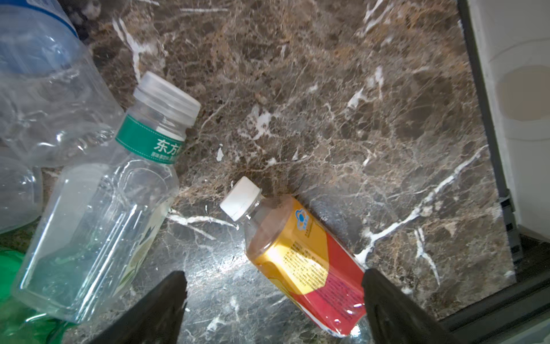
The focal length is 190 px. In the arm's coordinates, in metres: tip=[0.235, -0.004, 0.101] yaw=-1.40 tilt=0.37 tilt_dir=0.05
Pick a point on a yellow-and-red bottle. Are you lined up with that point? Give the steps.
Yellow-and-red bottle: pixel (304, 259)
Going straight down, the gripper lands at: (270, 245)
Gap right in the image ~ 0.023 m
Gap up in the image ~ -0.010 m
Image right, in the arm's axes = (cos(yaw), sin(yaw)) = (cos(-1.40), sin(-1.40)) = (0.170, -0.985)
Image up, in the arm's axes = (-sin(yaw), cos(yaw)) = (0.985, 0.170)
Move = gap right * image right + gap up * image up = 0.023 * (0.170, -0.985) + (-0.010) * (0.985, 0.170) = (-0.006, -0.024) m
New position = tip + move = (0.235, -0.004) + (-0.006, -0.024) = (0.229, -0.028) m
Distance to move = sqrt((-0.006)**2 + (-0.024)**2) = 0.025 m
Lined up (within 0.02 m)? 0.025 >= 0.02, so no
